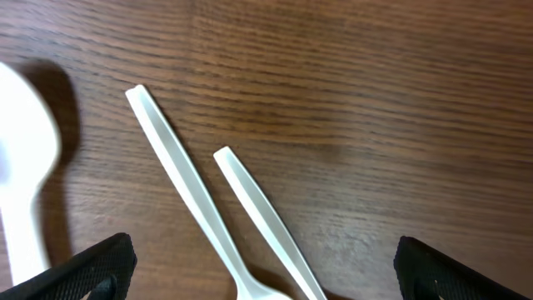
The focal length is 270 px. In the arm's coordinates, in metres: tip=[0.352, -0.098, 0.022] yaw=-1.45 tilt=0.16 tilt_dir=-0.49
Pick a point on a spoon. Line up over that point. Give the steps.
Spoon: pixel (28, 127)
Spot straight below the gripper: (257, 204)
Offset right in the picture ≈ -0.087 m
Offset up in the picture ≈ 0.040 m
Picture right, in the arm's axes = (cos(yaw), sin(yaw)) = (cos(-1.45), sin(-1.45)) = (0.121, -0.993)
Picture up, in the arm's axes = (-sin(yaw), cos(yaw)) = (0.993, 0.121)
Move = offset right × picture right + offset up × picture up = -0.087 × (0.121, -0.993) + 0.040 × (0.993, 0.121) = (0.029, 0.091) m
Goal = tip + move = (0.352, -0.098) + (0.029, 0.091) = (0.381, -0.007) m
Length of the move = √(0.029² + 0.091²) = 0.096 m
Lined up to begin with (within 0.02 m)? 0.096 ≥ 0.02, so no
